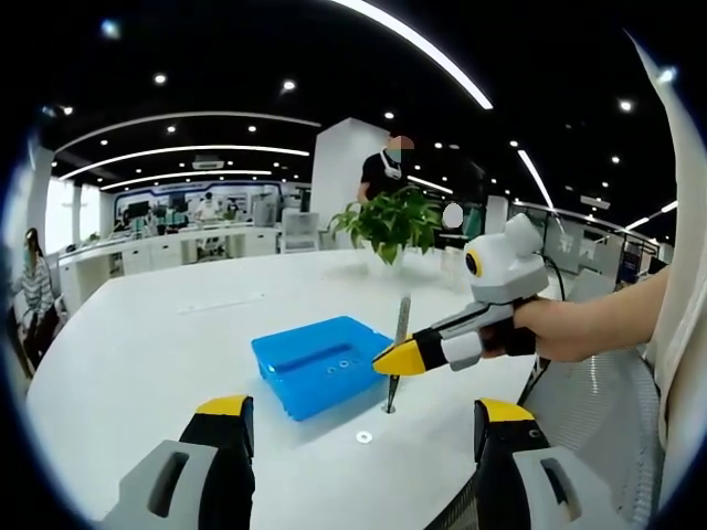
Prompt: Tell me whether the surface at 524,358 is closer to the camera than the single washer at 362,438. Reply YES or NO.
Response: NO

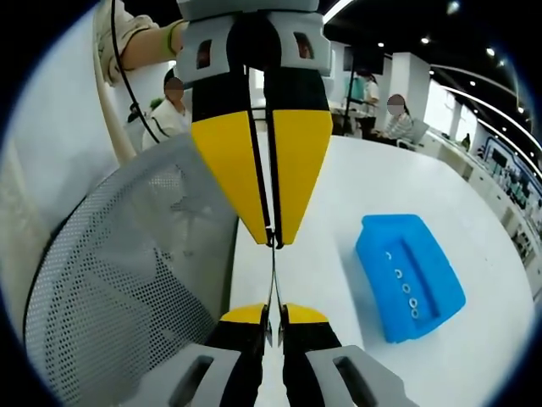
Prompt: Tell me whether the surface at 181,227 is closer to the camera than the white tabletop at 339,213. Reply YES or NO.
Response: YES

